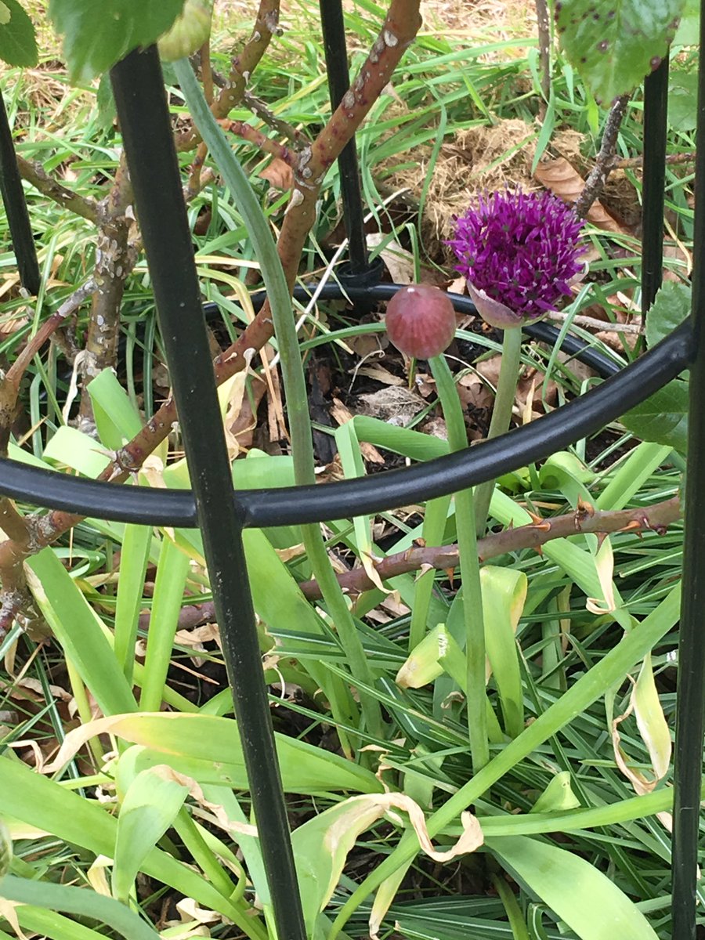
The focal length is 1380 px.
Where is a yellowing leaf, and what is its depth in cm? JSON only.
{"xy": [344, 833], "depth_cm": 86.7}
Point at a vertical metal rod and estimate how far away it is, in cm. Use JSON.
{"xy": [654, 182], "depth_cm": 111.9}
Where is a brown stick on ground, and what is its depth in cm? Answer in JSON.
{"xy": [486, 549], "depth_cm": 103.3}
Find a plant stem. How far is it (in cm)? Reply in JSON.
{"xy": [466, 569], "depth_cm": 87.0}
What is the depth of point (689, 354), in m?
0.71
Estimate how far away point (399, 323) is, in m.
0.76
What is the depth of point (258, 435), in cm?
145.1
